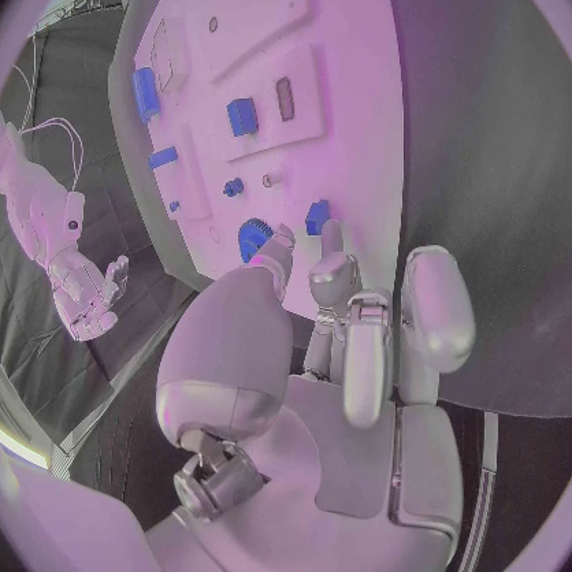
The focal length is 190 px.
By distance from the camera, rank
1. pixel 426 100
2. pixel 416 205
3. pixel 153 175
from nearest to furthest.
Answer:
1. pixel 426 100
2. pixel 416 205
3. pixel 153 175

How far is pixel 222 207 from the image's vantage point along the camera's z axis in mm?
225

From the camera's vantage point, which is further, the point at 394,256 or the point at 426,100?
the point at 394,256

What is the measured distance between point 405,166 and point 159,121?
345 mm

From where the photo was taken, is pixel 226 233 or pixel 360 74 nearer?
pixel 360 74

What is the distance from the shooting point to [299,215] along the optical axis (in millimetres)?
161

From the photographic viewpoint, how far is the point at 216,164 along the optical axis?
189 mm

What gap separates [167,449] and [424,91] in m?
0.978

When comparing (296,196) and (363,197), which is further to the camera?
(296,196)

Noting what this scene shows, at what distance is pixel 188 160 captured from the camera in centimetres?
20.1

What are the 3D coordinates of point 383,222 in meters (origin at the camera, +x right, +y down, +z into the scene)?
(0.070, -0.036, 0.117)

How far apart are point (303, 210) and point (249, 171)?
0.214ft

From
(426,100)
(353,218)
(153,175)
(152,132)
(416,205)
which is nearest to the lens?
(426,100)

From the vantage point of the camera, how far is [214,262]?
32.0 centimetres

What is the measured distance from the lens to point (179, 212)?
281 mm

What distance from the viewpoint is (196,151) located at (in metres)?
0.196

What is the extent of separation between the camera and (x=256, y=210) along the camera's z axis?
191 millimetres

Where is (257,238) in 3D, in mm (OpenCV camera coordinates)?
(-30, -40, 192)

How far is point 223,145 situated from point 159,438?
35.39 inches

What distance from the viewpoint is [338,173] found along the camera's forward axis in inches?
4.70

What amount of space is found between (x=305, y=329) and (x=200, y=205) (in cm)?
19.9

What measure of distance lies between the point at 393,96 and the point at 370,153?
0.111 ft

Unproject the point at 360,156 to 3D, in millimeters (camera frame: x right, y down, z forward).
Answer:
(49, -69, 104)
